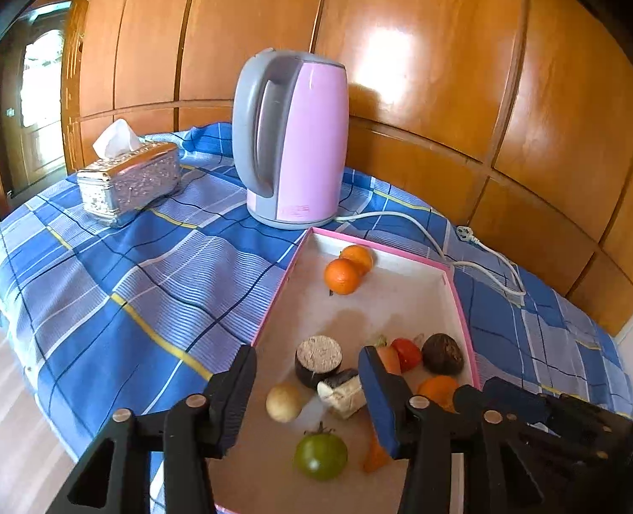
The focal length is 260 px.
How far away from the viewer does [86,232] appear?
0.962 ft

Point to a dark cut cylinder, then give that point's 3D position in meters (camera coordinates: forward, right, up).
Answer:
(318,360), at (0.173, 0.002, -0.073)

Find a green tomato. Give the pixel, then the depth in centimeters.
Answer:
(320, 455), 11.5 centimeters

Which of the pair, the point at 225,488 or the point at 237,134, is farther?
the point at 237,134

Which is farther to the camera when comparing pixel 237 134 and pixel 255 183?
pixel 255 183

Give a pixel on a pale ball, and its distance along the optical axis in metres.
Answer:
[283, 402], 0.145 metres

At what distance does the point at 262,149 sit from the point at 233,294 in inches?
6.98

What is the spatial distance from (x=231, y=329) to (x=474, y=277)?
348mm

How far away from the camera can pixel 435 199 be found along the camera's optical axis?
48.2cm

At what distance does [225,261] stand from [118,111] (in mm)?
858

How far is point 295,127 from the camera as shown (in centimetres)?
28.1

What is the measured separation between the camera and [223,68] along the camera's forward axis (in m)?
0.469

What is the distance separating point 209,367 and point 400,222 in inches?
15.17

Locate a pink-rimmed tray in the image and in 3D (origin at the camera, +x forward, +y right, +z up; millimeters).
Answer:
(283, 284), at (237, -30, -26)

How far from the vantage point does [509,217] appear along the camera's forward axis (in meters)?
0.432

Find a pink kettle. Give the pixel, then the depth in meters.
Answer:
[296,141], 0.291 meters

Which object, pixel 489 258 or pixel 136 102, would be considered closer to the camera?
pixel 489 258

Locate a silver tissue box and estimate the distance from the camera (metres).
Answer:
(129,183), 0.309 metres

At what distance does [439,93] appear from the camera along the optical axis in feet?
1.228

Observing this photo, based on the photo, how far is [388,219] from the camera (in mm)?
441

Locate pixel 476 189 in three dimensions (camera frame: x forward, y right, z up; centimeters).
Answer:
(43.9, 32.1, 14.2)

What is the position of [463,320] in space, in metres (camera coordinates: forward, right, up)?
(0.235, 0.155, -0.062)

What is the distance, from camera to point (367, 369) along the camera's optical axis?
0.324ft
